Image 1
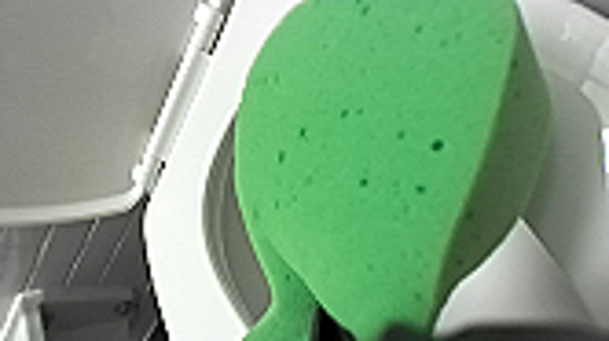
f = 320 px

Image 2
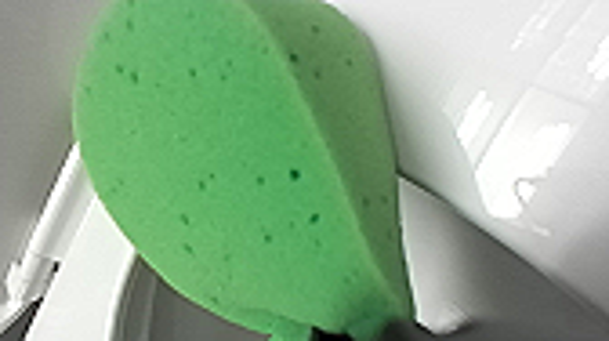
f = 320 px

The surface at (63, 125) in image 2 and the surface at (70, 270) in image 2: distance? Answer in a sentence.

Measured point to point, the surface at (63, 125) in image 2 and the surface at (70, 270) in image 2 are 106mm apart.

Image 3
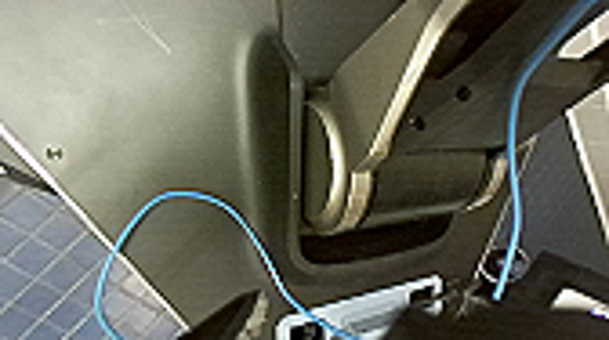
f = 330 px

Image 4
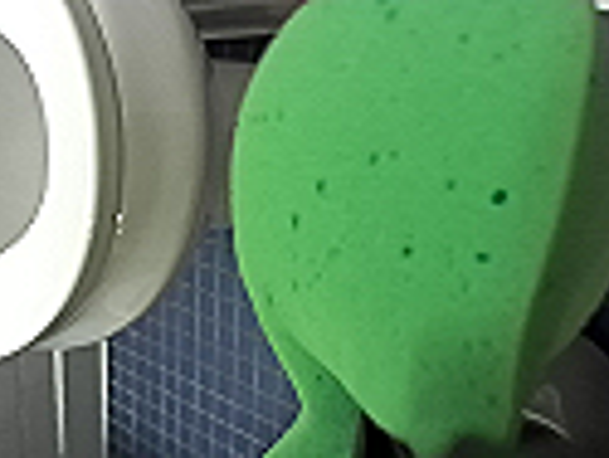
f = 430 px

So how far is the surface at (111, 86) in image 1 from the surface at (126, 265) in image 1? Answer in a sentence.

Between the surface at (111, 86) in image 1 and the surface at (126, 265) in image 1, the distance is 728mm.

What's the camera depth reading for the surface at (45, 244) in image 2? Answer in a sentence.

Measured from the camera, the surface at (45, 244) in image 2 is 230mm away.

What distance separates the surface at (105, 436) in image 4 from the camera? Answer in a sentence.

The distance from the camera to the surface at (105, 436) in image 4 is 1133mm.

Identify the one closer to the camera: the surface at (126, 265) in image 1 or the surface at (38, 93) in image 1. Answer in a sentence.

Comparing how far the surface at (126, 265) in image 1 and the surface at (38, 93) in image 1 are from the camera, the nearer is the surface at (38, 93) in image 1.

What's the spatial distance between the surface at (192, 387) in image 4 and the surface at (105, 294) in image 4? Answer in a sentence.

The direct distance between the surface at (192, 387) in image 4 and the surface at (105, 294) in image 4 works out to 678mm.

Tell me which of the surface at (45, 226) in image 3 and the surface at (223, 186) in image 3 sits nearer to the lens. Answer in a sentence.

Of the surface at (45, 226) in image 3 and the surface at (223, 186) in image 3, the lower depth value goes to the surface at (223, 186) in image 3.

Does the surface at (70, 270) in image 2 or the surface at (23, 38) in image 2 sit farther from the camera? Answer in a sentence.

Comparing the surface at (23, 38) in image 2 and the surface at (70, 270) in image 2, the more distant object is the surface at (70, 270) in image 2.

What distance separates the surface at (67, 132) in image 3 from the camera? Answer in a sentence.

Looking through the camera, the surface at (67, 132) in image 3 is about 239mm away.

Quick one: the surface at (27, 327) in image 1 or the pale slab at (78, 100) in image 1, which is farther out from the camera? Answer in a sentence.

When the pale slab at (78, 100) in image 1 and the surface at (27, 327) in image 1 are compared by camera distance, the farther is the surface at (27, 327) in image 1.

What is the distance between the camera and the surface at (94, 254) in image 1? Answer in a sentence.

Along the camera's viewing axis, the surface at (94, 254) in image 1 is 784mm out.

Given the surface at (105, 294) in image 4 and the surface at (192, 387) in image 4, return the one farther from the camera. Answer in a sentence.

Checking the surface at (105, 294) in image 4 against the surface at (192, 387) in image 4, the farther from the camera turns out to be the surface at (192, 387) in image 4.

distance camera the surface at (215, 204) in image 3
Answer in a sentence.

Relative to the camera, the surface at (215, 204) in image 3 sits at a depth of 281mm.

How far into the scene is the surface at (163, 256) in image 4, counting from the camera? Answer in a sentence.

Seen from the camera, the surface at (163, 256) in image 4 lies at a depth of 300mm.

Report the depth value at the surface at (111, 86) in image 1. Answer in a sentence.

The camera is separated from the surface at (111, 86) in image 1 by 318mm.

